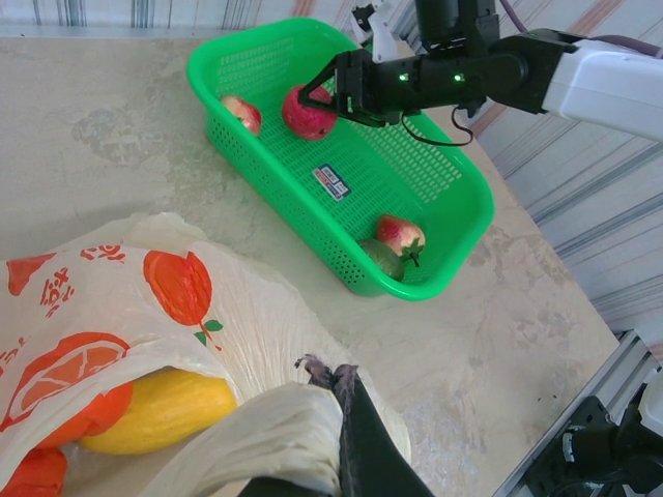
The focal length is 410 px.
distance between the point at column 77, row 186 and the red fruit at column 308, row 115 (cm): 27.0
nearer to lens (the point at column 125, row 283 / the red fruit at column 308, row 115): point at column 125, row 283
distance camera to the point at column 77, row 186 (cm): 40.8
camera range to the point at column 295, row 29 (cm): 53.1
